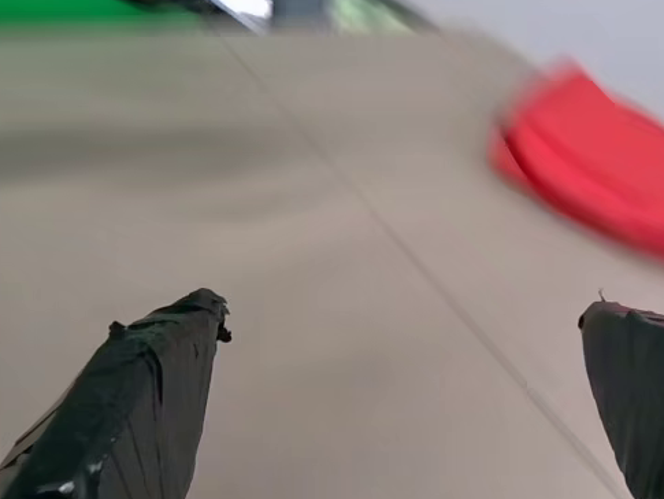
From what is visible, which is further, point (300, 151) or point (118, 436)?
point (300, 151)

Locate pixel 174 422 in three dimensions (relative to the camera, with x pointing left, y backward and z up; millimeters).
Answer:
(22, -75, -24)

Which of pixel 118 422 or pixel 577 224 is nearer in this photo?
pixel 118 422

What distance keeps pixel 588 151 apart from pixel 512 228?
10.3 centimetres

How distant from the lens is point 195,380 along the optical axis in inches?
3.36

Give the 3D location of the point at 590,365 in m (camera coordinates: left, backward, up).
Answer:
(-0.047, -0.097, -0.021)

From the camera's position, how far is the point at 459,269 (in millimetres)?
342

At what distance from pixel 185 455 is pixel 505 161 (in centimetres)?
41.5

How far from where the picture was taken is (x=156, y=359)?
71mm

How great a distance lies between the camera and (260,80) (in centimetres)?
51.0

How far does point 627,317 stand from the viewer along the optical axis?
0.083m

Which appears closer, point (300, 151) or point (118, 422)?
point (118, 422)

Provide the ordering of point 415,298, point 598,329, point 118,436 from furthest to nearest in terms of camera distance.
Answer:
point 415,298, point 598,329, point 118,436

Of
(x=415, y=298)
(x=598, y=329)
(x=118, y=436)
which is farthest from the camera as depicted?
(x=415, y=298)

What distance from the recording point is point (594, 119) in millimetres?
468

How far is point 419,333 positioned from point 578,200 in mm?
186

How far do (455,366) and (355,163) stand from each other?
19.9cm

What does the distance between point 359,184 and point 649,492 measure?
1.110 feet

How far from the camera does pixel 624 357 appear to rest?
8.3 cm

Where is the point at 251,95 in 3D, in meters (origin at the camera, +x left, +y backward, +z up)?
(0.071, -0.482, 0.135)

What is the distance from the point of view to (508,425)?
0.251 meters

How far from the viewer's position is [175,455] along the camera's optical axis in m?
0.076
